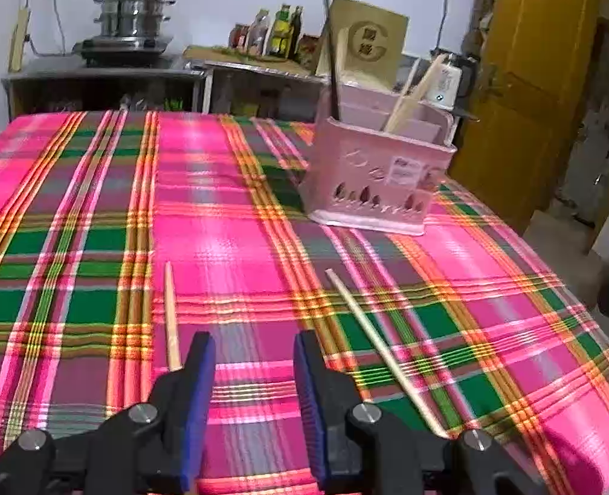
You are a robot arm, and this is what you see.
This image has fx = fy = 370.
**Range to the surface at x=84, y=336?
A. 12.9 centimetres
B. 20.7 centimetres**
B

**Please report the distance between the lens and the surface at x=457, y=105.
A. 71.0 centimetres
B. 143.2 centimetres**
B

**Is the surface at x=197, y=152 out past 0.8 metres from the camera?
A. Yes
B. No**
B

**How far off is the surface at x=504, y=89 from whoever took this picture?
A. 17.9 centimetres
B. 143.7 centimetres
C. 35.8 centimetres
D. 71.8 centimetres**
B

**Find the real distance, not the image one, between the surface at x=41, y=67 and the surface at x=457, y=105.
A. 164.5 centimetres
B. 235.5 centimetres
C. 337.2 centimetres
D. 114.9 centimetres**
A

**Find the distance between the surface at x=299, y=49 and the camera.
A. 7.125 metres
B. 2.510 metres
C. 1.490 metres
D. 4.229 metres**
C

